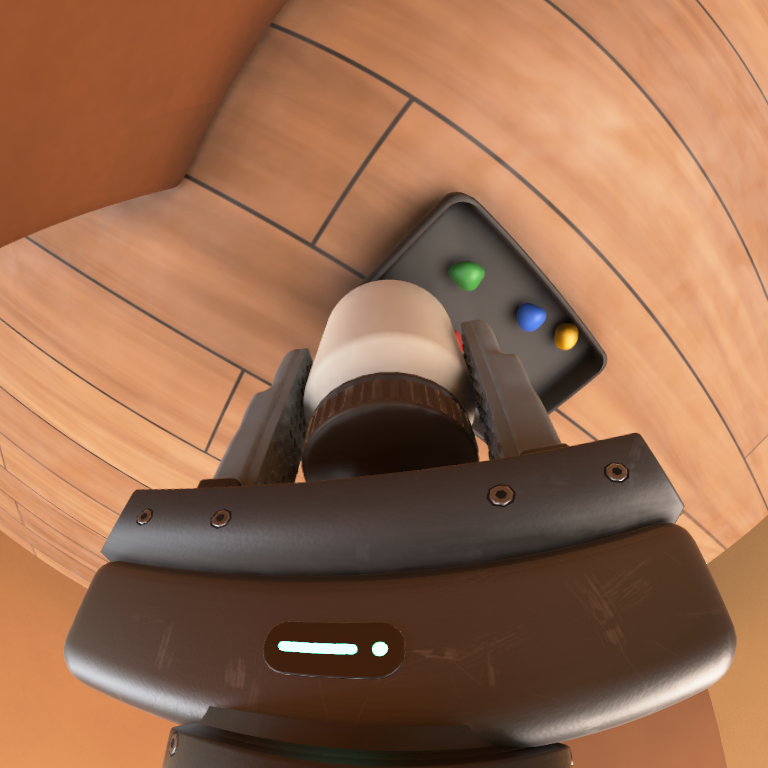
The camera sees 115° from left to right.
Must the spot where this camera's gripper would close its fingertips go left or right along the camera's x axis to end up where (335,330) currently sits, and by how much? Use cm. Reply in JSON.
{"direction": "left", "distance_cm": 1.9}

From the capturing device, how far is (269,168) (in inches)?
6.35

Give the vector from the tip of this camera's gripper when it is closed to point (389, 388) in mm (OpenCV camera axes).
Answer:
(0, 12, -54)

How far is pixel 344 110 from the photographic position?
14.6 cm

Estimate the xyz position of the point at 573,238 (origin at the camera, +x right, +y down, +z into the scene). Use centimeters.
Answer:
(10.0, -7.7, 17.5)

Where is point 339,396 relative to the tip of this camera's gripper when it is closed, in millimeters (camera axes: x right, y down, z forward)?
(-13, 15, -51)

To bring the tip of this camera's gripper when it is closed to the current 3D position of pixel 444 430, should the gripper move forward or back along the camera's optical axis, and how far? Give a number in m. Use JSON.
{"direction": "back", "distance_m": 0.055}

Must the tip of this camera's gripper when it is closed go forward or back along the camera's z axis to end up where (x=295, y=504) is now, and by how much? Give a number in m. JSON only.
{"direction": "back", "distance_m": 0.088}

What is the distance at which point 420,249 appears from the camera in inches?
7.13

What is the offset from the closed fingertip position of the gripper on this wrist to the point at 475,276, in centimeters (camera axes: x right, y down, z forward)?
(4.2, -4.0, 2.1)

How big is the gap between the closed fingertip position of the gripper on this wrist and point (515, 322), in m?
0.089

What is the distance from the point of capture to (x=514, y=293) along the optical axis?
19.2cm

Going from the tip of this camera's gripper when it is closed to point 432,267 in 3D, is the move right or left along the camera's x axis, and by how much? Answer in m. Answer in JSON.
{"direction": "right", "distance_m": 0.023}

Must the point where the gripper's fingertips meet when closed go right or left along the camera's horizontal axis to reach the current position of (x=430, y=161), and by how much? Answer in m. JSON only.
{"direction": "right", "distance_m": 0.021}

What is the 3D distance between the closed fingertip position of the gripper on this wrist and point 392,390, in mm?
57

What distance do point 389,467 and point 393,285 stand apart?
82 mm

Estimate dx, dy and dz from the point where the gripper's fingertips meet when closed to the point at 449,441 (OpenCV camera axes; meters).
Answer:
(0.016, 0.026, -0.053)

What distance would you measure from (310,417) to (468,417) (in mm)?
52

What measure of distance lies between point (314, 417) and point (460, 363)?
0.049 m

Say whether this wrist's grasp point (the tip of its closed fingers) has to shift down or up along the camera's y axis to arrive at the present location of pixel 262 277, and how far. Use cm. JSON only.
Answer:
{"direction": "up", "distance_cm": 4.6}
